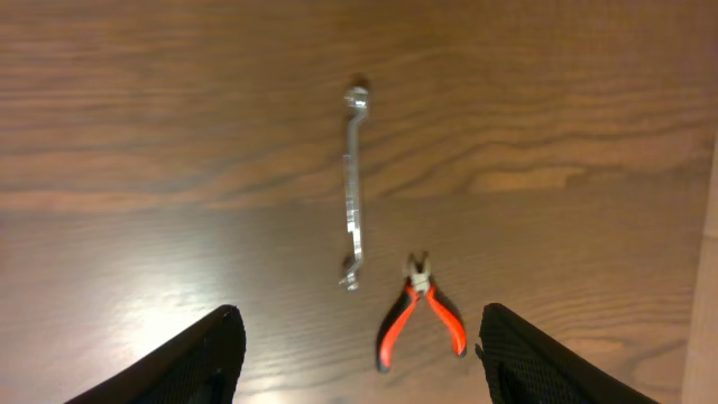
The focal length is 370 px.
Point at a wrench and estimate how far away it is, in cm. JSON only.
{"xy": [357, 94], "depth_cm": 28.7}
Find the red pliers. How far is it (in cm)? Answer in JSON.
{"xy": [420, 286], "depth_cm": 31.6}
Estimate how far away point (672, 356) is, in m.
0.40
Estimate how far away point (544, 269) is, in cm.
35.0
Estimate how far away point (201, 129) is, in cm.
26.9
